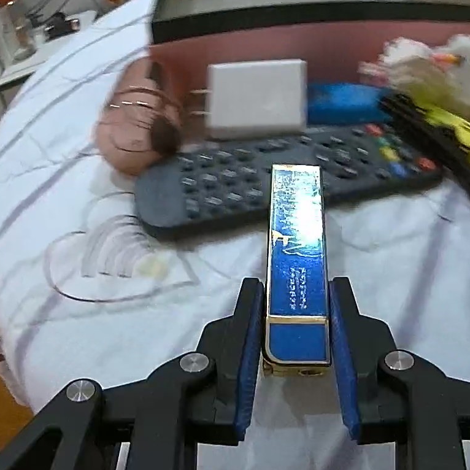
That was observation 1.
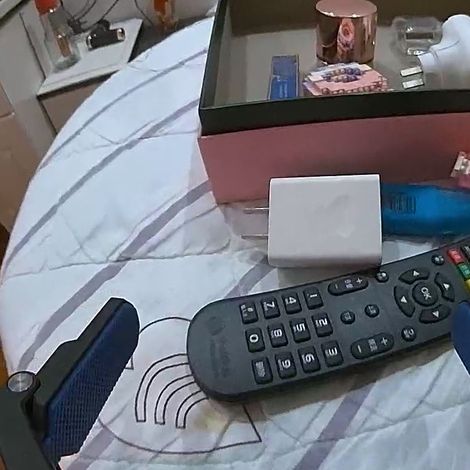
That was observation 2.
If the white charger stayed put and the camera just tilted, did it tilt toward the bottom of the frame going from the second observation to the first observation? Yes
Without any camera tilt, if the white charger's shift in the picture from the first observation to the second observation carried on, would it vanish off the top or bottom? Bottom
